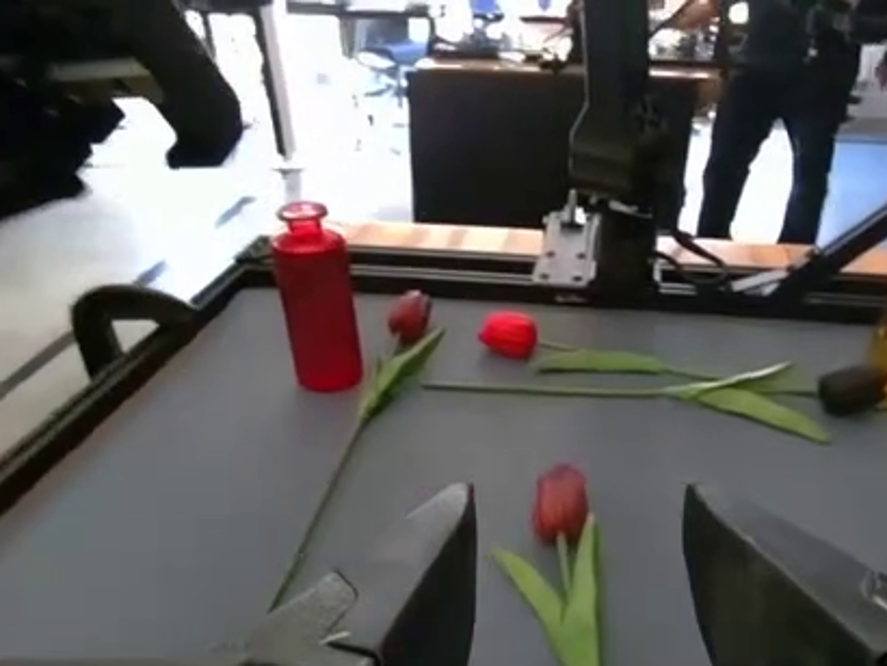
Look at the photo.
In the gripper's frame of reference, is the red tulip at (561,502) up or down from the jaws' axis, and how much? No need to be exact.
down: 0.13 m

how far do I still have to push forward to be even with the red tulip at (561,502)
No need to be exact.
approx. 0.25 m

